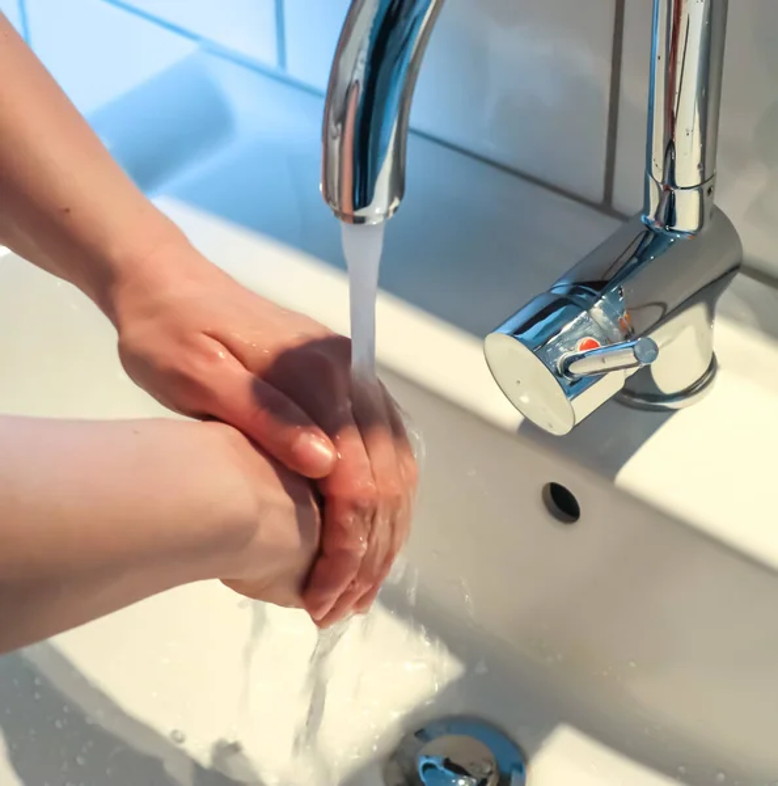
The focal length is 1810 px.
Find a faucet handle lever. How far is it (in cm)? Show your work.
Pixel: (609, 358)
Opposite edges: (559, 368), (658, 349)
Size in pixels = √((658 − 559)² + (368 − 349)²) = 101 px
Actual size ≈ 3.7 cm
Depth = focal length × actual size / size in pixels = 1810 × 3.7 / 101 = 66.3 cm
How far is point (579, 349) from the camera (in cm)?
68.3
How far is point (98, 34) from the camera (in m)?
1.002
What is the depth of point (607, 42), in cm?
75.7
